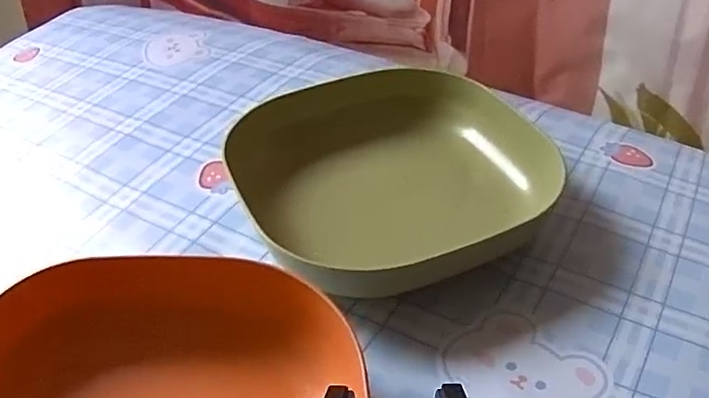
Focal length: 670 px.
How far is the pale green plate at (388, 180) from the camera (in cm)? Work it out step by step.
Physical span ≈ 14.7 cm
Edges: (253, 218), (545, 135)
Span in the image = √((545 − 253)² + (218 − 135)²) = 304 px
Depth = focal length × physical span / span in the image = 670 × 14.7 / 304 = 32.4 cm
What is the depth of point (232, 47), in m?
0.470
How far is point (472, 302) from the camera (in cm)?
28.5
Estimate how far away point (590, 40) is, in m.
0.464
